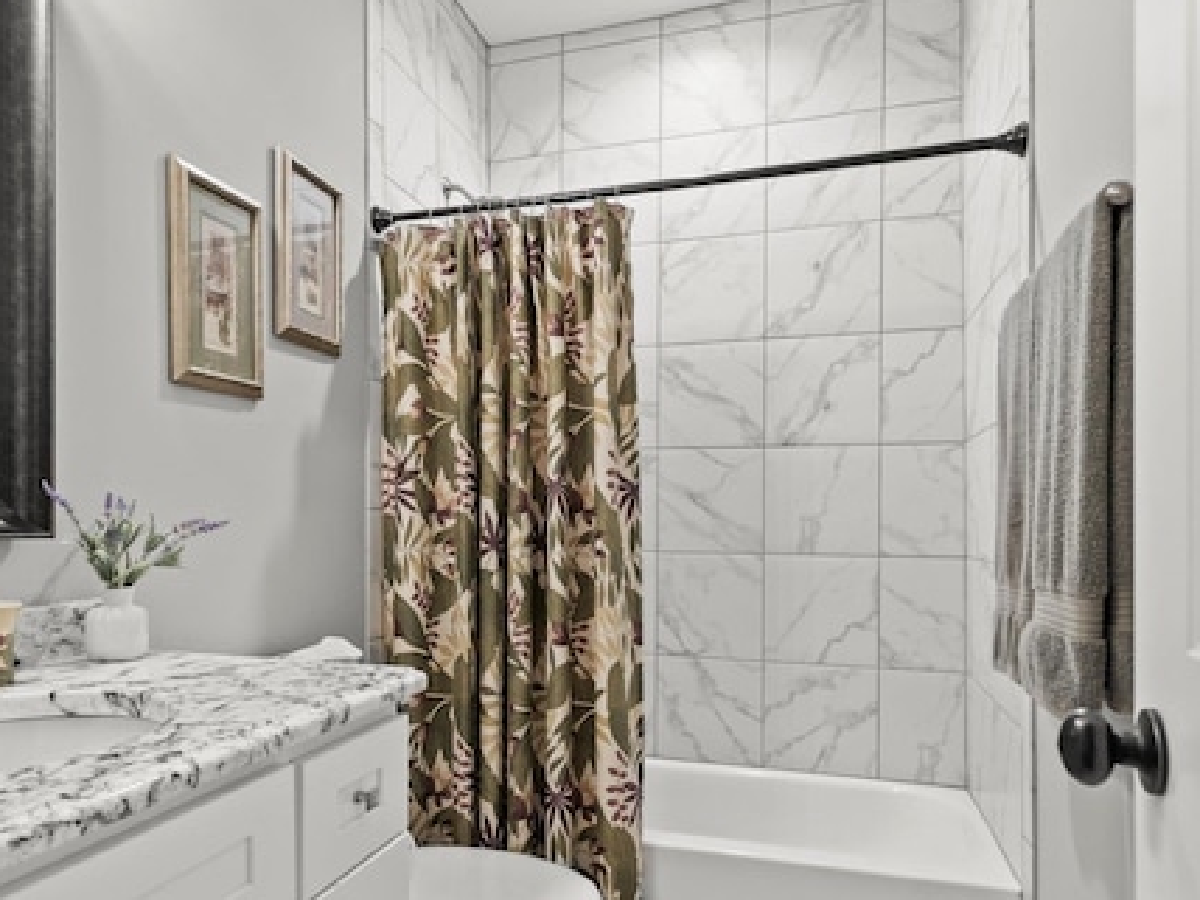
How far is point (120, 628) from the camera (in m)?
1.361
